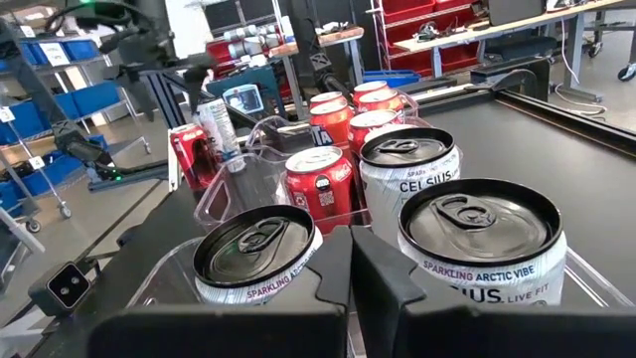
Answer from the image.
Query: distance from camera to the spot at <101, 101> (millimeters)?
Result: I'd say 3960 millimeters.
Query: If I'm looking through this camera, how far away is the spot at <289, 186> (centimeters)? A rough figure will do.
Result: About 30 centimeters.
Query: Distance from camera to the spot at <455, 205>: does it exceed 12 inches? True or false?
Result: False
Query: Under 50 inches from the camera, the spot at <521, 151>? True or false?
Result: True
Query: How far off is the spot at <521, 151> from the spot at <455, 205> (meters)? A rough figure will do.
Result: Looks like 0.45 meters.
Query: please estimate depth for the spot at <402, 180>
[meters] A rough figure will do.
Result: Approximately 0.17 meters.
